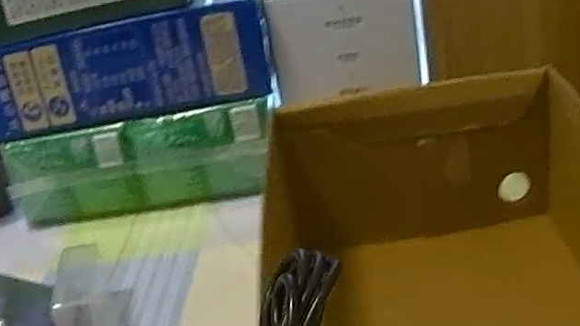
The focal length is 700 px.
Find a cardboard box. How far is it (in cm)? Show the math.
Pixel: (343, 33)
Opposite edges: (270, 35), (413, 13)
Apparent size = sqrt((413 - 270)^2 + (35 - 13)^2) = 145 px
Actual size ≈ 12.5 cm
Distance = focal length * actual size / apparent size = 700 * 12.5 / 145 = 60.3 cm
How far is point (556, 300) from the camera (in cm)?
44.9
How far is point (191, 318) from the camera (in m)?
0.504
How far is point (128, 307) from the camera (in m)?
0.525
